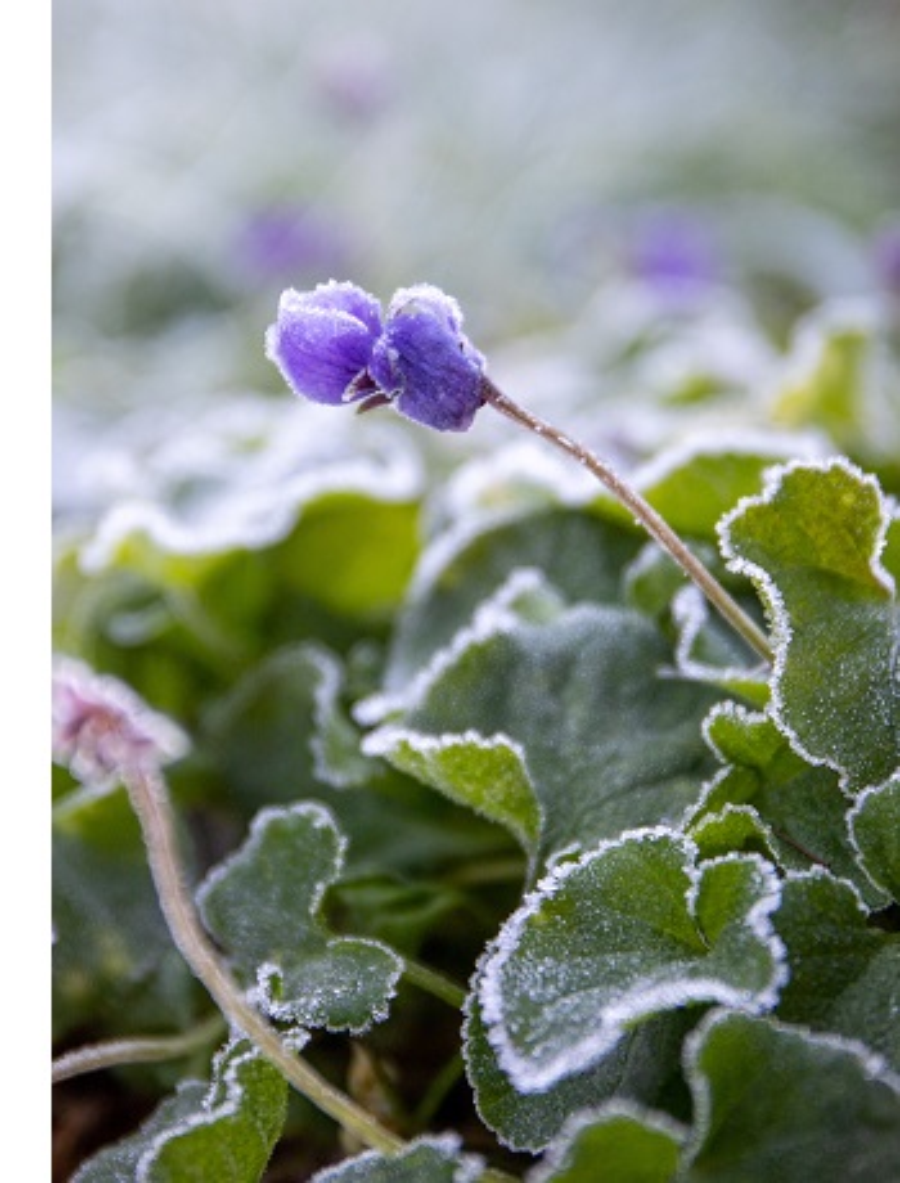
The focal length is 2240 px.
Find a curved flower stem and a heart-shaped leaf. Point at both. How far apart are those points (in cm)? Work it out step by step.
Curved flower stem: pixel (222, 981), depth ≈ 16.8 cm
Heart-shaped leaf: pixel (626, 952), depth ≈ 16.6 cm
Gap in the image plane ≈ 3.0 cm
Depth gap = 16.8 - 16.6 = 0.2 cm
Distance = √(gap in the image plane² + depth gap²) = √(3.0² + 0.2²) = 3.0 cm
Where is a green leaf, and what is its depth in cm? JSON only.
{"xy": [574, 718], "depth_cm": 19.8}
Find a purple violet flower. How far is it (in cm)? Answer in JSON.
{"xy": [379, 353], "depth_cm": 16.8}
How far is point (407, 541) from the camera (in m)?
0.250
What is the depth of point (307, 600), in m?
0.251
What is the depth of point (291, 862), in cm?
18.7
